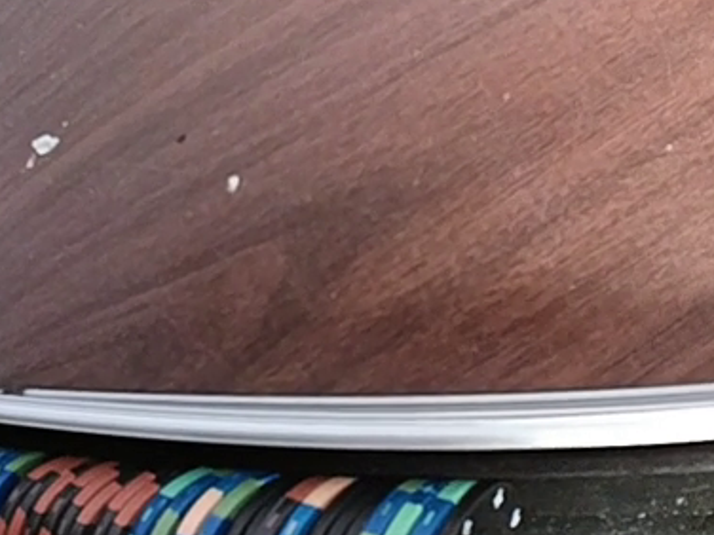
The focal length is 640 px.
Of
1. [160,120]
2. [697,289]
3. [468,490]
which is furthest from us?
[160,120]

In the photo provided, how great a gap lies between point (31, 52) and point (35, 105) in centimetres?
1.6

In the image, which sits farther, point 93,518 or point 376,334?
point 376,334

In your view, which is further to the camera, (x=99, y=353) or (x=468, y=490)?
(x=99, y=353)

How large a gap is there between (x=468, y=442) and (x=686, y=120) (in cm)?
8.1

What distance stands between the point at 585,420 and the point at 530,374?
0.104 feet

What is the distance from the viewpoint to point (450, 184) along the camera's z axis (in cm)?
12.9

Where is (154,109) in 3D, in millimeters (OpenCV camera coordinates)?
(-47, -37, 142)

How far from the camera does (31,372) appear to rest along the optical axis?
0.478 feet

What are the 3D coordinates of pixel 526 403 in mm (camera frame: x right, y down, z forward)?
(32, 25, 115)

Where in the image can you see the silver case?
(409,412)

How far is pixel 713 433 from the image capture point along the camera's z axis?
0.09m

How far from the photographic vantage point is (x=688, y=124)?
0.12 m

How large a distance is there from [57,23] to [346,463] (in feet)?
0.44

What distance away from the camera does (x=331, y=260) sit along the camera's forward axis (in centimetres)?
13.3

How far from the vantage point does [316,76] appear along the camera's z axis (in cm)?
13.5

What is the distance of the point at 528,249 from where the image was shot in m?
0.12

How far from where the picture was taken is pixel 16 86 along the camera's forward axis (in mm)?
150
